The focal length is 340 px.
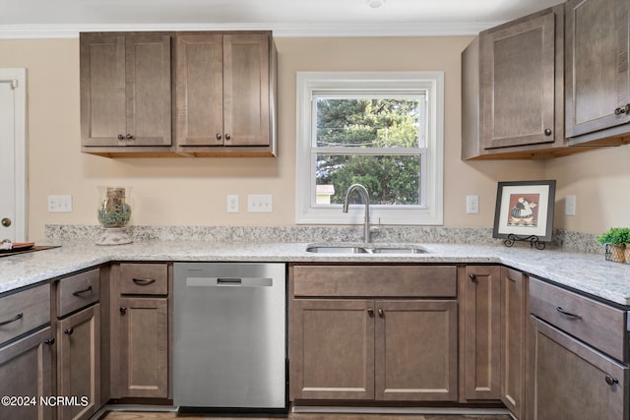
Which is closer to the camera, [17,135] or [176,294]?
[176,294]

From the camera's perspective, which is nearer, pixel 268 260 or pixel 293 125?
pixel 268 260

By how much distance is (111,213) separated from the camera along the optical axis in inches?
84.8

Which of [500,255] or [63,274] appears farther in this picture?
[500,255]

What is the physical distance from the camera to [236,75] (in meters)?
2.03

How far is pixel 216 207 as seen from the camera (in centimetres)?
237

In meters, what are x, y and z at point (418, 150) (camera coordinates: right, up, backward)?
(0.74, 0.43, -2.41)

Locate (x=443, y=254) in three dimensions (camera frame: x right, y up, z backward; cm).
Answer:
(70, -24, -184)

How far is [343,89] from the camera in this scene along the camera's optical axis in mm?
2381

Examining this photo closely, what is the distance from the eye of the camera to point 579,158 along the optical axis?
202 centimetres

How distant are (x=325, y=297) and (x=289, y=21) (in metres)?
1.82

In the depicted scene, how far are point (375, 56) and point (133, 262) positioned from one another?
6.59ft

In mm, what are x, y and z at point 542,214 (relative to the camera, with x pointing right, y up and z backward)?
(1366, -29, -2020)

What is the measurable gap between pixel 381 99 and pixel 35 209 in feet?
8.43

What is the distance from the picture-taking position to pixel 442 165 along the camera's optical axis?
2342mm

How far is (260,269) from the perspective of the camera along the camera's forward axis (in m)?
1.77

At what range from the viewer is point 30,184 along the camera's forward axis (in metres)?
2.37

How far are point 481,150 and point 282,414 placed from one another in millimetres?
1914

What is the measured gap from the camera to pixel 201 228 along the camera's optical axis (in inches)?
92.4

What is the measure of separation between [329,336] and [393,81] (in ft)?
5.66

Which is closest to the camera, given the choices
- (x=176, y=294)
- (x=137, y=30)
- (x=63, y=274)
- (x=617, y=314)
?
(x=617, y=314)

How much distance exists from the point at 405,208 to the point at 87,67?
2.23 meters

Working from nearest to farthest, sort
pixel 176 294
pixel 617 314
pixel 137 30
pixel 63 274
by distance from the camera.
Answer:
pixel 617 314
pixel 63 274
pixel 176 294
pixel 137 30
